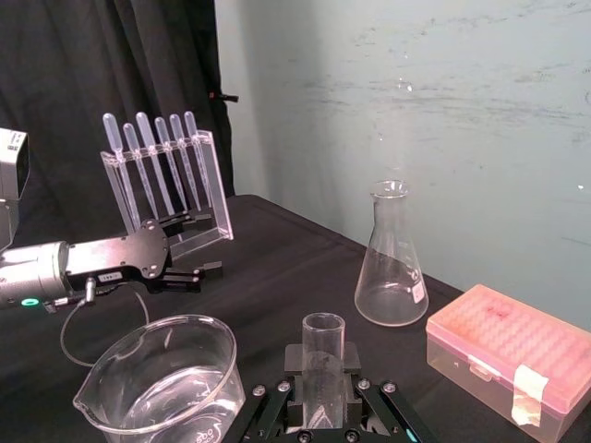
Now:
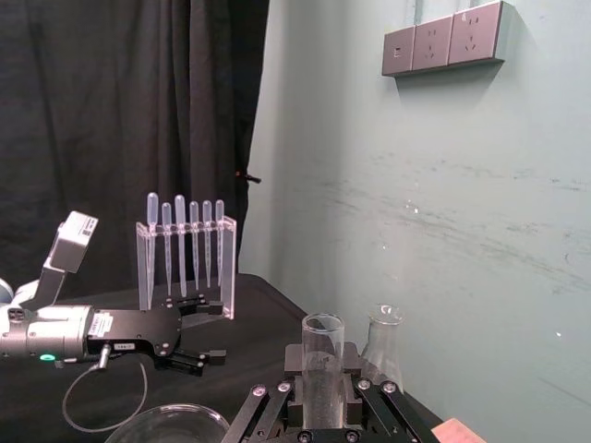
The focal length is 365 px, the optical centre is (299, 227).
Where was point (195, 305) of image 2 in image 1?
[180, 223]
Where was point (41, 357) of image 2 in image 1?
[22, 303]
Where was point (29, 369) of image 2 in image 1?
[29, 322]
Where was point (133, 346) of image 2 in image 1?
[120, 275]
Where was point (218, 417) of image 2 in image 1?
[215, 322]
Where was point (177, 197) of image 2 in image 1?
[138, 115]
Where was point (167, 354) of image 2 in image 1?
[157, 275]
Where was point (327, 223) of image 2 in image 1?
[316, 128]
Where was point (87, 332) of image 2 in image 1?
[64, 269]
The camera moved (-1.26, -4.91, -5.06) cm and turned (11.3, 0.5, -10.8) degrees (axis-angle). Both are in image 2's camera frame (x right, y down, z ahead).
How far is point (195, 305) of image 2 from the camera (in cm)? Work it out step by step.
Match in image 1: (180, 223)
Lens distortion: small
Corrected for the turn = (180, 223) rotated by (-11.3, -0.5, 10.8) degrees = (171, 272)
Parallax in y = 272 − 305 = -33 px
Pixels from centre = 272 − 227 = 45 px
Depth = (focal length × move down − pixels from centre × move ahead) / parallax = (365 × (-4.91) − 45 × (-5.06)) / (-33) = (-1792.15 − (-227.7)) / (-33) = -1564.45 / (-33) = 47.4 cm
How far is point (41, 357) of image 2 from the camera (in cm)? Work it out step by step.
Match in image 1: (22, 303)
Lens distortion: small
Corrected for the turn = (22, 303) rotated by (-11.3, -0.5, 10.8) degrees = (-14, 324)
Parallax in x = -14 − 41 = -55 px
Pixels from centre = -14 − 299 = -313 px
Depth = (focal length × move right − pixels from centre × move ahead) / parallax = (365 × (-1.26) − (-313) × (-5.06)) / (-55) = (-459.9 − 1583.78) / (-55) = -2043.68 / (-55) = 37.2 cm
